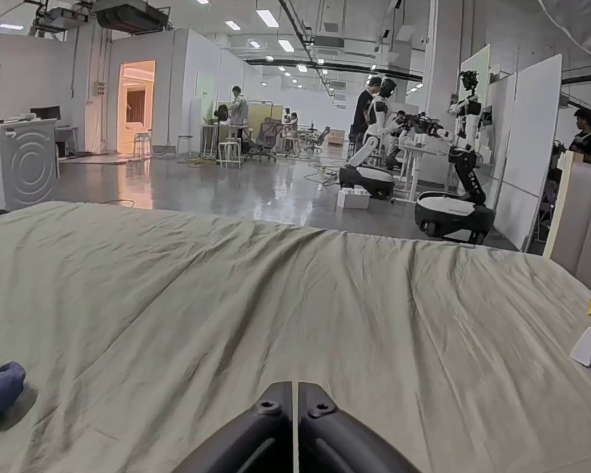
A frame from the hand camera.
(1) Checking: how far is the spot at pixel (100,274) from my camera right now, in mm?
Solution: Approximately 551 mm
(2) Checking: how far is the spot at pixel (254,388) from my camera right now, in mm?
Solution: Approximately 341 mm
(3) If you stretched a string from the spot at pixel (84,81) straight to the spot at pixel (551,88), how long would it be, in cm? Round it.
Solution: Approximately 813 cm
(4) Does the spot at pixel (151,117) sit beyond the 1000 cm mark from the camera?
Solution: No
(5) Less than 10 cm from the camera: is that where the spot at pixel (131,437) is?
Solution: No
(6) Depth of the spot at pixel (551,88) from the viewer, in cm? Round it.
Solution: Approximately 186 cm
